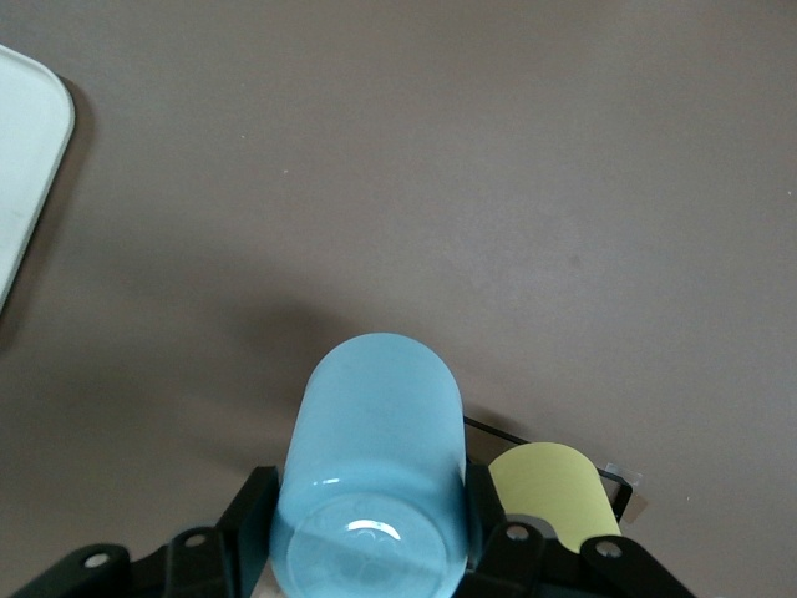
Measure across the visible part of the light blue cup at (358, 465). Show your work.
True size ≈ 5.6 cm
Opposite edges: (285, 465), (463, 465)
Apparent size = 463 - 285 = 178 px
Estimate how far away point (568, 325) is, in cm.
36.9
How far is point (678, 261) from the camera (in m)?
0.367
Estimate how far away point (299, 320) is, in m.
0.360
